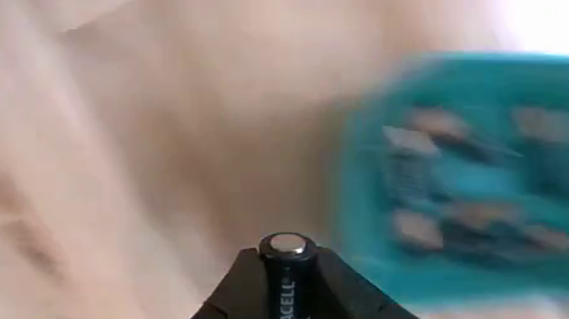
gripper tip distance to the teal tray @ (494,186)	15.9 centimetres
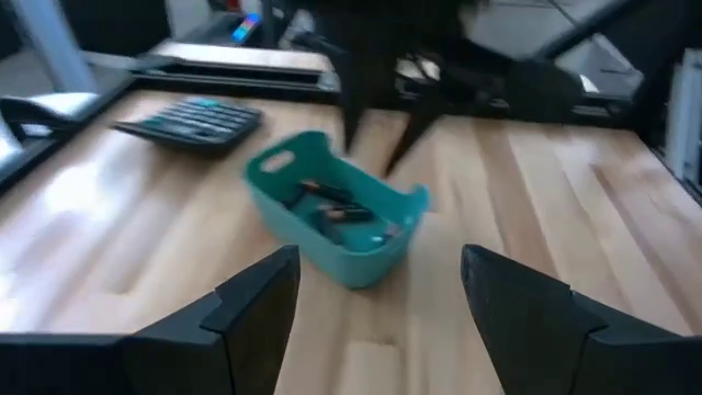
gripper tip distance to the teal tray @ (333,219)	23.7 centimetres
